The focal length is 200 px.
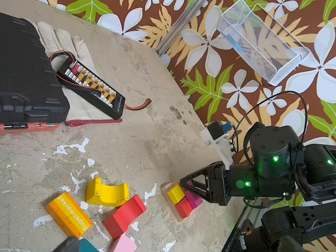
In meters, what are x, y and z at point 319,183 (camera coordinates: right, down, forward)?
(0.237, 0.084, 0.293)

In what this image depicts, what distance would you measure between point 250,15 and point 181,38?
1.009 feet

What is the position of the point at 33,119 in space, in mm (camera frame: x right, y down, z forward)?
(-179, -8, 277)

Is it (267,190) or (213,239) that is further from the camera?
(213,239)

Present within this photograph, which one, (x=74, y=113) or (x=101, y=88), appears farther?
(x=101, y=88)

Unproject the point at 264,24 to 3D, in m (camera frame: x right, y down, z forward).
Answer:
(0.353, -0.344, 0.721)

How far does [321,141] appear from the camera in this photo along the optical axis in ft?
2.088

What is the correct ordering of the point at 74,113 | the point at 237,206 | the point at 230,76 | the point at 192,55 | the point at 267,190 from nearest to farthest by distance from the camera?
the point at 267,190, the point at 74,113, the point at 237,206, the point at 230,76, the point at 192,55

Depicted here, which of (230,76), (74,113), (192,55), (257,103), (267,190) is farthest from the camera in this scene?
(192,55)

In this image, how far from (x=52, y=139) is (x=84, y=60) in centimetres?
22.4

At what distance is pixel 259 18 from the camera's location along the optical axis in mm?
731

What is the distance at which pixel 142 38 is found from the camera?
87.4 cm

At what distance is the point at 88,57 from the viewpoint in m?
0.501

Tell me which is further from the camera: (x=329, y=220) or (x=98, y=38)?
(x=98, y=38)

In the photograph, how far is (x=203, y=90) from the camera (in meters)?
0.881

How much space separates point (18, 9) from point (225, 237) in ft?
2.233

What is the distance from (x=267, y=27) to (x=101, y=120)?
2.182ft

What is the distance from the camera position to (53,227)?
25.9cm

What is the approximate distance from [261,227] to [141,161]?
34.3cm

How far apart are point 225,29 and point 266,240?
0.613m

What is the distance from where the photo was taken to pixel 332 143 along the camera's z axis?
2.031 feet

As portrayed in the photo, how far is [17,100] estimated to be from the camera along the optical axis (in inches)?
10.36

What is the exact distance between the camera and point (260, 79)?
74.2 centimetres
